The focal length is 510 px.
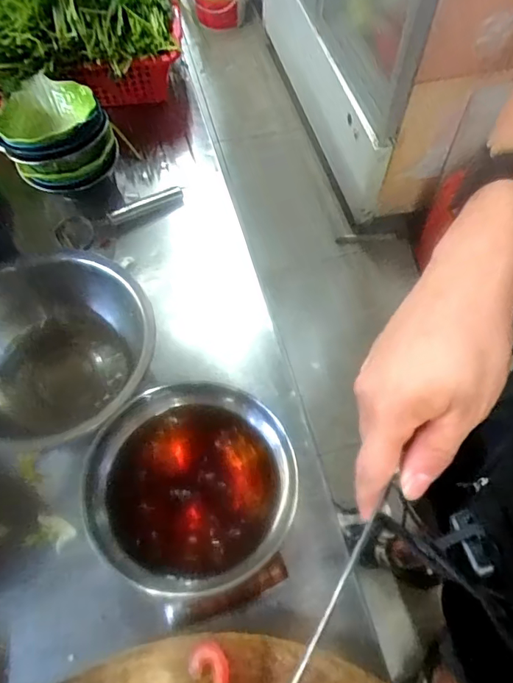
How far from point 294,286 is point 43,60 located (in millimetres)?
1019

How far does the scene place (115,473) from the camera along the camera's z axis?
44.5cm

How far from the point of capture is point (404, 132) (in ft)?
4.539

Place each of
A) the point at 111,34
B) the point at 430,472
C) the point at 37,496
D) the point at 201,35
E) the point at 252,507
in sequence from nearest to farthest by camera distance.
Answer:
the point at 430,472, the point at 252,507, the point at 37,496, the point at 111,34, the point at 201,35

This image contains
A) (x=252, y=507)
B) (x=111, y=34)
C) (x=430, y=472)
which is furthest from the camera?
(x=111, y=34)

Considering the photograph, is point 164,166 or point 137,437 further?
point 164,166

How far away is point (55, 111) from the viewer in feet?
2.096

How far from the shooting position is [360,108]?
1.327 metres

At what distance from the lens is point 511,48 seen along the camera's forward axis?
1.245m

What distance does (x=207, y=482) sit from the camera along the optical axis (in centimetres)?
44.6

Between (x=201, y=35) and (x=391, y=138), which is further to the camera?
(x=201, y=35)

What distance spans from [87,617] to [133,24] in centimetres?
68.0

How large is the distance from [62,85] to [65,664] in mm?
620

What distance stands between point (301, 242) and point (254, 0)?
4.088 feet

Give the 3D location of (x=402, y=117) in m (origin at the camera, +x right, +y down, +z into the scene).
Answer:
(0.384, -0.590, 1.339)

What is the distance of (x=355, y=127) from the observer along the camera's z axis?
4.704 feet

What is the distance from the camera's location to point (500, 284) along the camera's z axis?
0.248m

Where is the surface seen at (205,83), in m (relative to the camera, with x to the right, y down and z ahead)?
(-0.189, -0.965, 1.919)

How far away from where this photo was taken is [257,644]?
36.6cm

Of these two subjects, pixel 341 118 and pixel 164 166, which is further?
pixel 341 118

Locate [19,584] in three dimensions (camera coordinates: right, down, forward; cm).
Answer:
(-21.5, 22.0, 46.3)

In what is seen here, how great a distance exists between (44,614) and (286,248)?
4.612 feet

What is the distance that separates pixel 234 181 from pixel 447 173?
0.706m
